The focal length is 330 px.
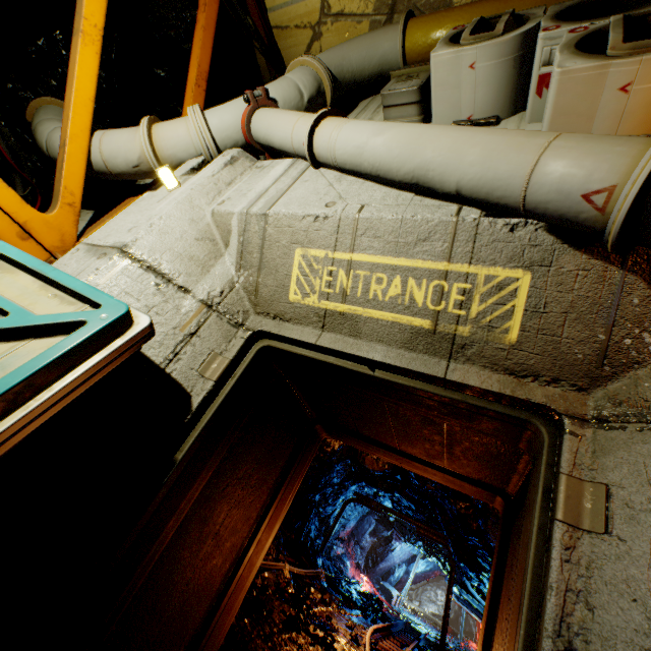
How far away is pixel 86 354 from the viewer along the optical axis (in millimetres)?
1668

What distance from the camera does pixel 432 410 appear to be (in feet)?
6.75

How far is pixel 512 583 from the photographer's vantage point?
191cm

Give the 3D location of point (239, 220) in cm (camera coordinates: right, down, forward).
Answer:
(-69, -85, 263)

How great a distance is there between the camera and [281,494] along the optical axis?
3.22 metres

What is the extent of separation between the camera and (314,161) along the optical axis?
267 centimetres

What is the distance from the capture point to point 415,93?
3.15 meters

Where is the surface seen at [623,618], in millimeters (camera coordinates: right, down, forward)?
(940, 927, 1028)

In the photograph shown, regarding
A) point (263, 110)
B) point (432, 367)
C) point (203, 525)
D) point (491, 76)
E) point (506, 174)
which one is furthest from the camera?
point (263, 110)

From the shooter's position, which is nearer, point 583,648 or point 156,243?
point 583,648

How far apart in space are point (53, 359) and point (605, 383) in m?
2.57

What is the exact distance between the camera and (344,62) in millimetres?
3918

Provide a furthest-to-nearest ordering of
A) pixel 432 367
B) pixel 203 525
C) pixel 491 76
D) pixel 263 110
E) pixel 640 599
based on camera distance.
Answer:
pixel 263 110, pixel 491 76, pixel 203 525, pixel 432 367, pixel 640 599

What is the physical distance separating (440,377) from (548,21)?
9.77 ft

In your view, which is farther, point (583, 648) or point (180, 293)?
point (180, 293)

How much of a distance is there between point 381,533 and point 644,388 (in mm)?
23551

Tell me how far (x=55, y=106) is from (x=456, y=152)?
5.33 meters

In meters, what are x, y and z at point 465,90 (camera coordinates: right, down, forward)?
(1.26, -2.12, 2.93)

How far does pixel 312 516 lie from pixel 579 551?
1468cm

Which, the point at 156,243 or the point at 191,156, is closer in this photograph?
the point at 156,243

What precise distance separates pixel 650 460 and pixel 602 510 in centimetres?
26

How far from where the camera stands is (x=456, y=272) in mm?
1823

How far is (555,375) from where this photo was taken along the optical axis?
1.61 metres
